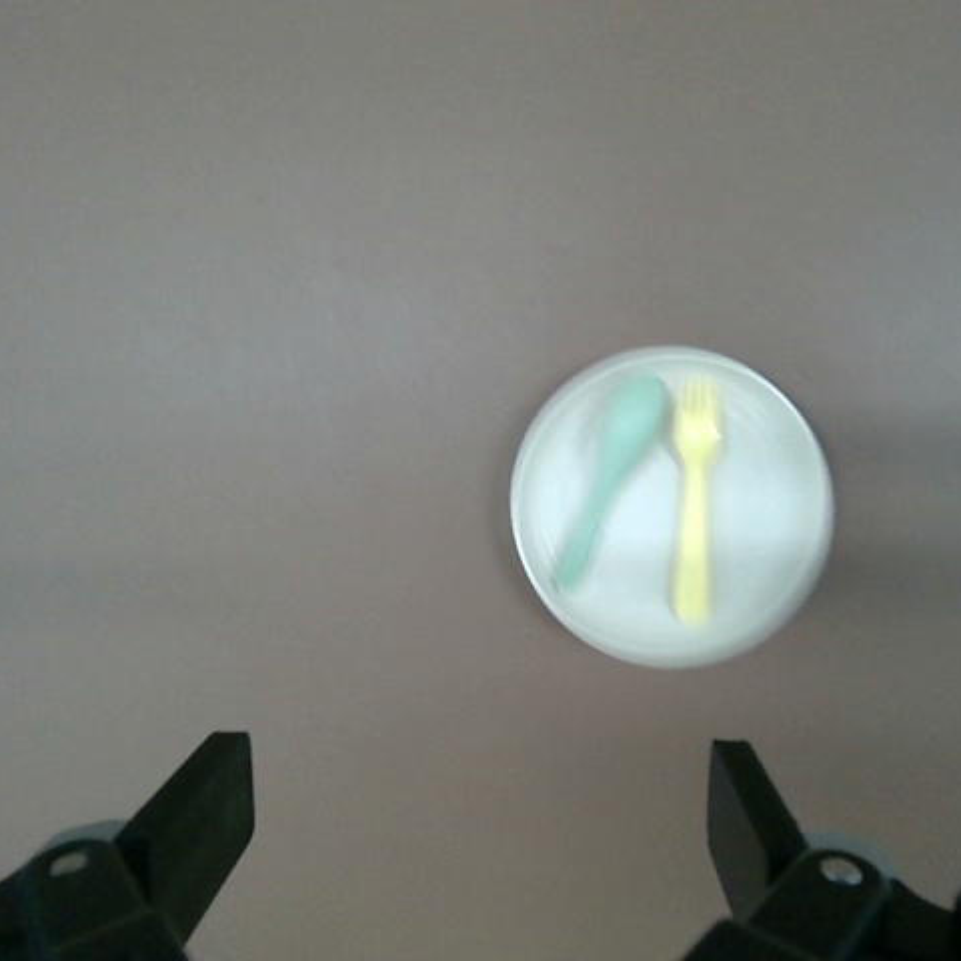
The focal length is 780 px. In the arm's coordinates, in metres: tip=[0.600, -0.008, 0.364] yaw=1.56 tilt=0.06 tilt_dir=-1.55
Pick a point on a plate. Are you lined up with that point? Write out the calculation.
Plate: at (763, 503)
Where the gripper would land: (547, 533)
Gap right in the picture ~ 0.143 m
Gap up in the picture ~ 0.019 m
Picture right, in the arm's axes = (cos(yaw), sin(yaw)) = (cos(1.56), sin(1.56)) = (0.011, 1.000)
Picture up, in the arm's axes = (-sin(yaw), cos(yaw)) = (-1.000, 0.011)
Move = gap right * picture right + gap up * picture up = 0.143 * (0.011, 1.000) + 0.019 * (-1.000, 0.011) = (-0.017, 0.143) m
Goal = tip + move = (0.600, -0.008) + (-0.017, 0.143) = (0.583, 0.135) m
Length of the move = sqrt((-0.017)**2 + 0.143**2) = 0.144 m
Lined up (within 0.02 m)? 0.144 >= 0.02, so no
